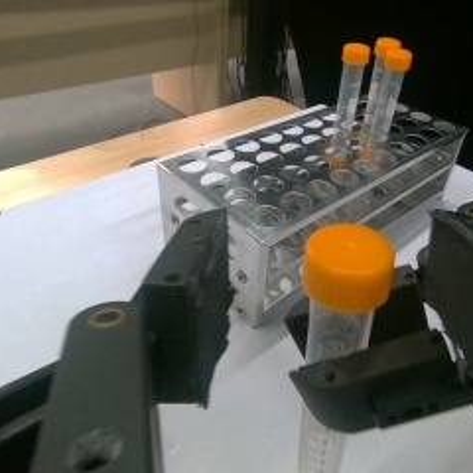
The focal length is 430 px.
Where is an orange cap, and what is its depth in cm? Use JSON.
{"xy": [347, 257], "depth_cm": 9.6}
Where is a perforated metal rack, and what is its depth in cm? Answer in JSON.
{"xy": [261, 174], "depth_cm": 27.8}
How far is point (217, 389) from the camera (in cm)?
23.8
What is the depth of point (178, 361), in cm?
7.6
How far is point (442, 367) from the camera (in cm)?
9.9
